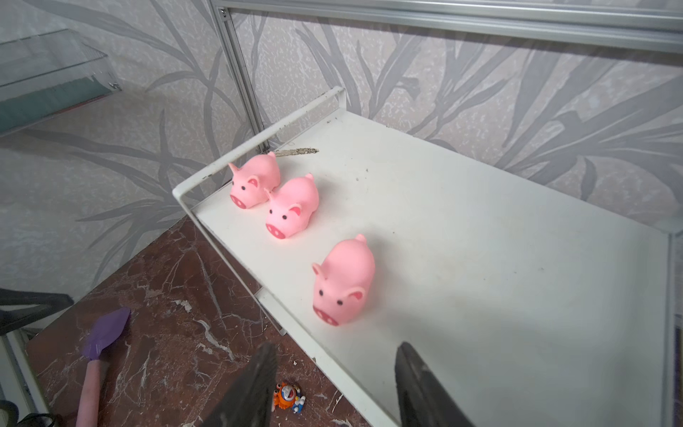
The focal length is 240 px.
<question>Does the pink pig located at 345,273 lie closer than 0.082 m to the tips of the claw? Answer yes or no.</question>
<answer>yes</answer>
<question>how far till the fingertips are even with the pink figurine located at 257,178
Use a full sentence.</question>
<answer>Ignoring sideways offset, the pink figurine located at 257,178 is ahead of the fingertips along the gripper's pointing direction by 11.5 cm.</answer>
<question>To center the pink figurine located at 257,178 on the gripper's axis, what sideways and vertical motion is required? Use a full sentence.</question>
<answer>In the gripper's own frame, pointing the fingers straight at the pink figurine located at 257,178 calls for a shift of 5.5 cm left and 2.8 cm up.</answer>
